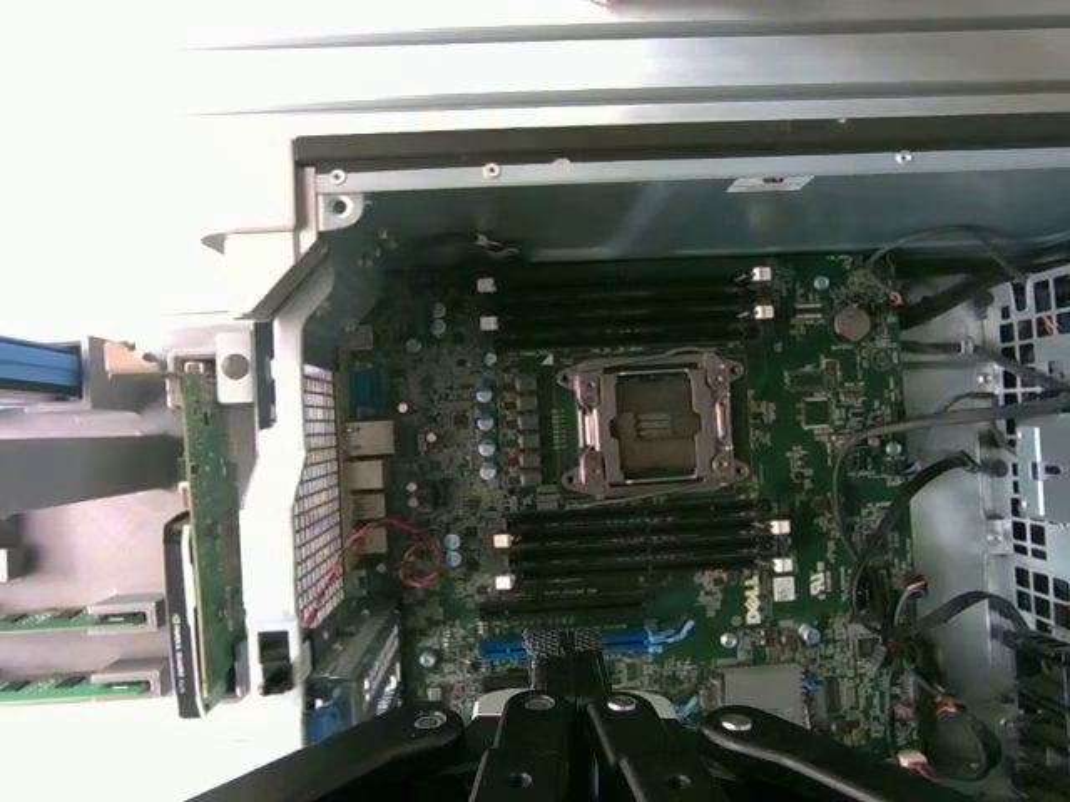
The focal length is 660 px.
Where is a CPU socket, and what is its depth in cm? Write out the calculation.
Location: (656, 413)
Endpoints: (579, 427), (729, 418)
Apparent size = sqrt((729 - 579)^2 + (427 - 418)^2) = 150 px
Real size: about 8.2 cm
Distance from the camera = focal length * real size / apparent size = 660 * 8.2 / 150 = 36.1 cm
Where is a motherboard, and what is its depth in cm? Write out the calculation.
Location: (592, 446)
Endpoints: (351, 509), (829, 503)
Apparent size = sqrt((829 - 351)^2 + (509 - 503)^2) = 478 px
Real size: about 25.9 cm
Distance from the camera = focal length * real size / apparent size = 660 * 25.9 / 478 = 35.8 cm
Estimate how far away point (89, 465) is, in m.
0.300
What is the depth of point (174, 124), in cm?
37.9
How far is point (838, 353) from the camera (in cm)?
36.7
